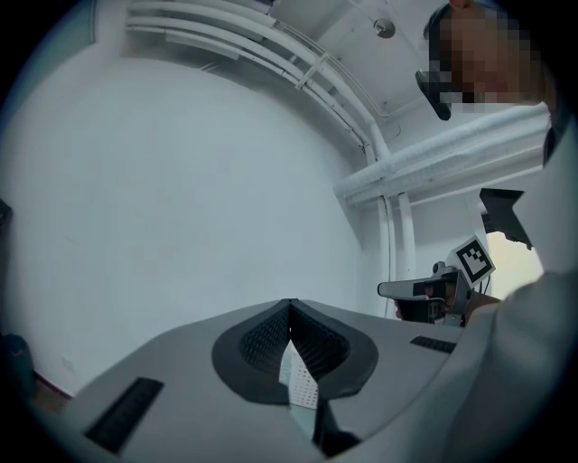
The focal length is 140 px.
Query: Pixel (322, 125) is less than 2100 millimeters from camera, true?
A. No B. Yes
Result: B
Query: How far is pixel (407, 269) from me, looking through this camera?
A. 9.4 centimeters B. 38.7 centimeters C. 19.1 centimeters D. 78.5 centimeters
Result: D
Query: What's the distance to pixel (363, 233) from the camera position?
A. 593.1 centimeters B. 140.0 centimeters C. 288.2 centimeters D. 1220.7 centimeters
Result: B
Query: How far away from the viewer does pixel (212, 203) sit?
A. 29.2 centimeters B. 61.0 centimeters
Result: B
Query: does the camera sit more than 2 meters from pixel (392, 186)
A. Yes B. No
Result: B
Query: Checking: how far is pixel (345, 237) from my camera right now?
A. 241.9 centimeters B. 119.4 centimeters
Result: B
